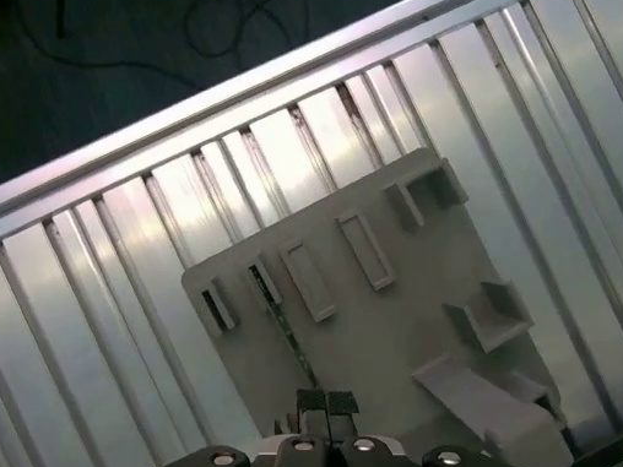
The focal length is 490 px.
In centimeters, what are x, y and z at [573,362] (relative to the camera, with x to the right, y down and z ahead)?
(19.6, 9.7, 37.1)

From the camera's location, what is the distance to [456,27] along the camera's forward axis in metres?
0.37

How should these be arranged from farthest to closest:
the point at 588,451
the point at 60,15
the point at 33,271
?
the point at 60,15 > the point at 588,451 > the point at 33,271

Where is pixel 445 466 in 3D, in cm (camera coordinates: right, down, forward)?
(3.1, 5.3, 11.3)

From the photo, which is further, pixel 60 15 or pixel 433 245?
pixel 60 15

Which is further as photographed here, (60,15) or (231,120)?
(60,15)

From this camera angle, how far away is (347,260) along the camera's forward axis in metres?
0.35

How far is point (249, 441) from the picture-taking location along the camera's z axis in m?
0.35

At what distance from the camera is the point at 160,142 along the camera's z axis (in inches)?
14.20

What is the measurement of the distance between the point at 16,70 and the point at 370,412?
3.952ft

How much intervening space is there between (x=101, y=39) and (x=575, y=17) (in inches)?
42.96

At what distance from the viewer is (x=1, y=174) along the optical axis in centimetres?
112.6

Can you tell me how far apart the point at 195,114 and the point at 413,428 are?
280mm

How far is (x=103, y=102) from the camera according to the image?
1142 millimetres

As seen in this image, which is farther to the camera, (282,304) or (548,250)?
(548,250)

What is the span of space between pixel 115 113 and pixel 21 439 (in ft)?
3.12

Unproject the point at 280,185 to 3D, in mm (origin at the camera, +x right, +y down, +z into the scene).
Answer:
(-23, -35, 359)

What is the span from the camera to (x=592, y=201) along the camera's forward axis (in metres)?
0.38

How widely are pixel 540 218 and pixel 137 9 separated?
3.668ft

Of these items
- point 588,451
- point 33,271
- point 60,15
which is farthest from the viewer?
point 60,15

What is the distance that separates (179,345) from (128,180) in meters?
0.13

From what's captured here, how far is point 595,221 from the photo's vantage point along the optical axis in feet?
1.23

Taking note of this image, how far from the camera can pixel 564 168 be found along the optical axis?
1.229 ft
